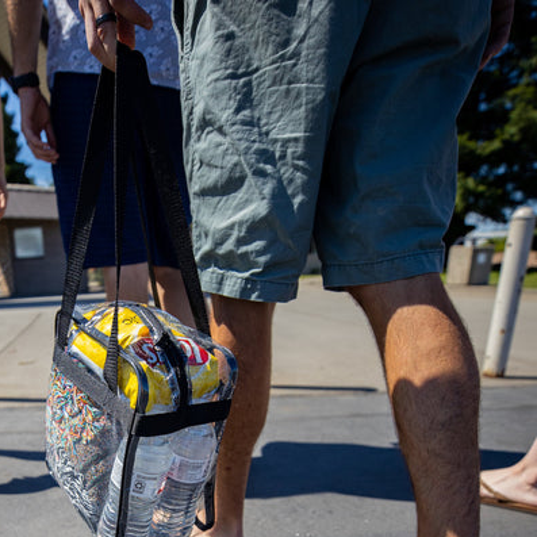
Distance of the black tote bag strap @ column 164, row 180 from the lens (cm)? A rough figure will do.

about 96 centimeters

